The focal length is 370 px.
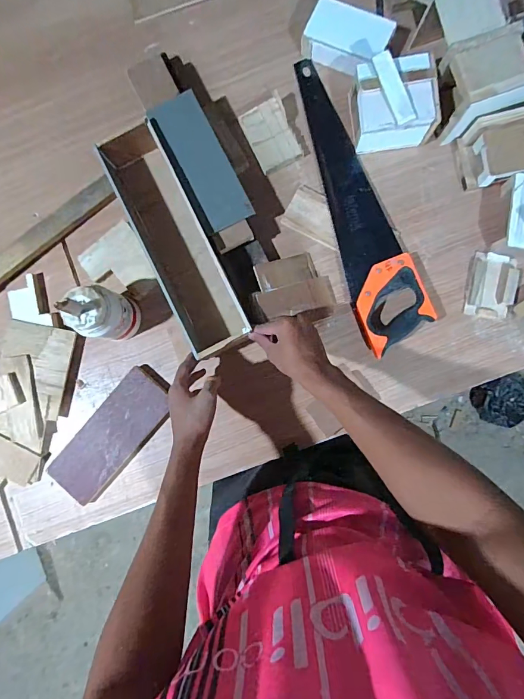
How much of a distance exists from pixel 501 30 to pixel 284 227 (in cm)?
41.6

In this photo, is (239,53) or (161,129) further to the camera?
(239,53)

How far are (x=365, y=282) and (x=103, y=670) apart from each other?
0.587 metres

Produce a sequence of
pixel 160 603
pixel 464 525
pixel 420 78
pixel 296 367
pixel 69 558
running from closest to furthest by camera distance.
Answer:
pixel 464 525 < pixel 160 603 < pixel 296 367 < pixel 420 78 < pixel 69 558

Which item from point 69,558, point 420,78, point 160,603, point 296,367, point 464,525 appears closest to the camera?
point 464,525

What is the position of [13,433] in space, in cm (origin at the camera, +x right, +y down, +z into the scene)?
(-42.8, 14.5, 64.5)

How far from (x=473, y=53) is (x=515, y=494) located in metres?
1.385

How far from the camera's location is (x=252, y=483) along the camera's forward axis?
23.34 inches

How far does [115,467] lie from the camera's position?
64.1 centimetres

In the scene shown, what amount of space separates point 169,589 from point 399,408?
43.6 centimetres

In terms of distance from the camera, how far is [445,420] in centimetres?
138.0

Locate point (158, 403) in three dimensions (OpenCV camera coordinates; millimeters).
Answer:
(-178, 92, 643)

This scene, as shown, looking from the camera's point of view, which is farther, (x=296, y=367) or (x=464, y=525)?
(x=296, y=367)

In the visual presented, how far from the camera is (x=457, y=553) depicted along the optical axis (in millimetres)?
337

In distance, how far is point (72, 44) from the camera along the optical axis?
2.366 ft

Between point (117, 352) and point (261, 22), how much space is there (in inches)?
25.79

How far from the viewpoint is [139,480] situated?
655 millimetres

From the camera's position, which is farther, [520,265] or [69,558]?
[69,558]

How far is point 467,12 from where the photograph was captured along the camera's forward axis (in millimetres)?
561

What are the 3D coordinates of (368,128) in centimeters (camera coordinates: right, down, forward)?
(17.2, -35.7, 60.5)

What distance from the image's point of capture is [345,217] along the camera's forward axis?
2.132ft

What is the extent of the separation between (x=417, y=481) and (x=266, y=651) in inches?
8.27

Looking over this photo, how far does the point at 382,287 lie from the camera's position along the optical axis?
0.621 meters
